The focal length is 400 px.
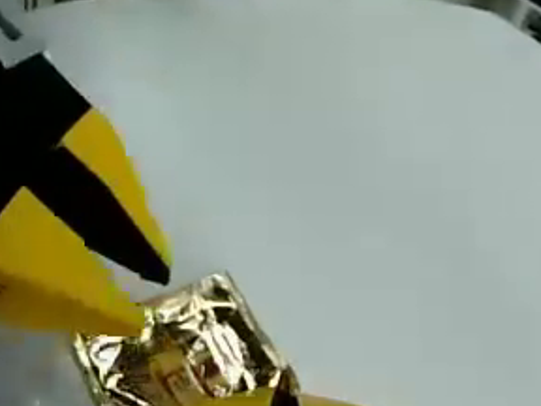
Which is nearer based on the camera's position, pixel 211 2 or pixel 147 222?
pixel 147 222

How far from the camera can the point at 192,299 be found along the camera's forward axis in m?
0.139

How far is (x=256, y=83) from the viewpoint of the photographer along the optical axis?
0.860ft

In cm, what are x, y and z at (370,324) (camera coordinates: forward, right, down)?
(14.9, 4.0, 4.8)

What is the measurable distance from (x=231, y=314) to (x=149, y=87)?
0.533 feet

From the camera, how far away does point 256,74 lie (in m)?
0.273

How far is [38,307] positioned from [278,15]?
372mm

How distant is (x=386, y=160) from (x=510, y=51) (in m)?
0.504

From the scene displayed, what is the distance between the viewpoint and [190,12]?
0.342 m

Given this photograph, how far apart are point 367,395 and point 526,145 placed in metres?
0.282

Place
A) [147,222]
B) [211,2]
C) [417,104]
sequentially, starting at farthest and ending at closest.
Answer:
[211,2] → [417,104] → [147,222]

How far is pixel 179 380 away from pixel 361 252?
0.097 metres

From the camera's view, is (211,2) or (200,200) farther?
(211,2)

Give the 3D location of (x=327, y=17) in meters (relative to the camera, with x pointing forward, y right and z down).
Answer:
(0.400, 0.061, -0.204)

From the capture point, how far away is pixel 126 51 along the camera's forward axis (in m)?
0.267

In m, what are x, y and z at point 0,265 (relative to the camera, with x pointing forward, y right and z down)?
(0.062, -0.051, 0.011)

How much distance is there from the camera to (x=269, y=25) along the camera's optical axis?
346mm

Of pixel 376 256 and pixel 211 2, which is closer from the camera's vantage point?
pixel 376 256

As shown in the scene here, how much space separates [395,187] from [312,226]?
6.2 cm

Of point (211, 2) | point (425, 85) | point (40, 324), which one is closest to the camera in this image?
point (40, 324)

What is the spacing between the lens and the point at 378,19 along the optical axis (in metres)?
0.439

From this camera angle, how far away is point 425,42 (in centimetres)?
42.1

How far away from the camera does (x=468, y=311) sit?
161 millimetres
